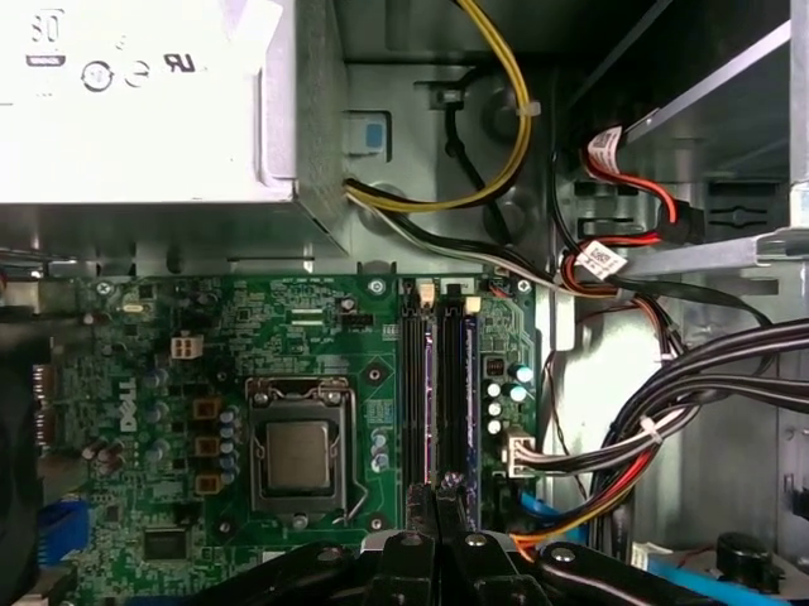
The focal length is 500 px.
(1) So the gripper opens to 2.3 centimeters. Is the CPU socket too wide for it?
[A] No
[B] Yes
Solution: [B]
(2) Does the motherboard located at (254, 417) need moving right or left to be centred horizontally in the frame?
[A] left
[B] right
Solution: [B]
